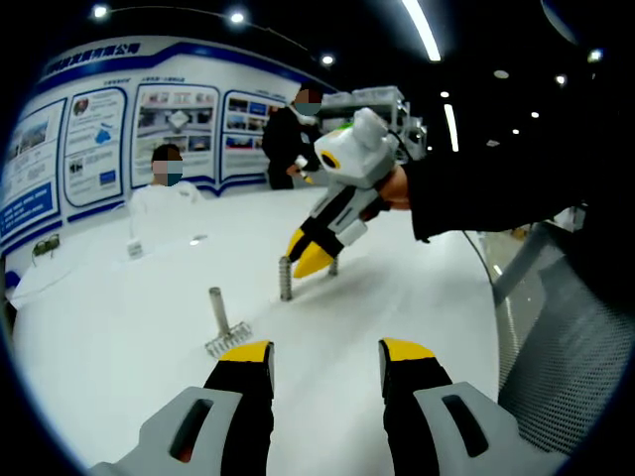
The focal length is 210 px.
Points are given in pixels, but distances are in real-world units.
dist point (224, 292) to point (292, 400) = 0.18 meters
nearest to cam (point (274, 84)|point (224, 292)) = point (224, 292)
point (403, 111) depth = 2.21 meters
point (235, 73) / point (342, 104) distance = 1.43 meters
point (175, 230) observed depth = 0.49 meters
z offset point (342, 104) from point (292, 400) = 2.20 meters
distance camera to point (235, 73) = 1.67 meters
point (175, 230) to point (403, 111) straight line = 2.83 meters
